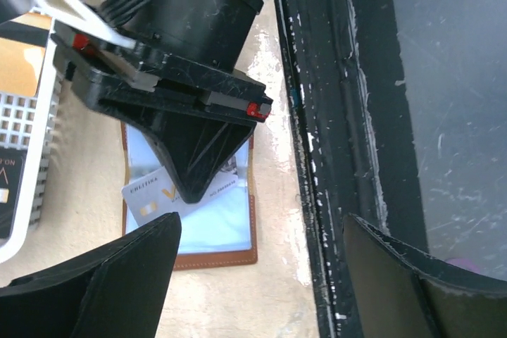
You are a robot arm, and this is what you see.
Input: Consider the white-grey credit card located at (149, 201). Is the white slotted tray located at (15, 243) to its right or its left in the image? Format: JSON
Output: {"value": "left"}
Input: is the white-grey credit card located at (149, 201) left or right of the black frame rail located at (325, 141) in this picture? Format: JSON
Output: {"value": "left"}
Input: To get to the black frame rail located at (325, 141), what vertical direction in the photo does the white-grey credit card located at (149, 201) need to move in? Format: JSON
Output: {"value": "up"}
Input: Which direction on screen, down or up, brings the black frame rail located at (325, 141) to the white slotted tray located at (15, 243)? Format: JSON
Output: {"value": "down"}
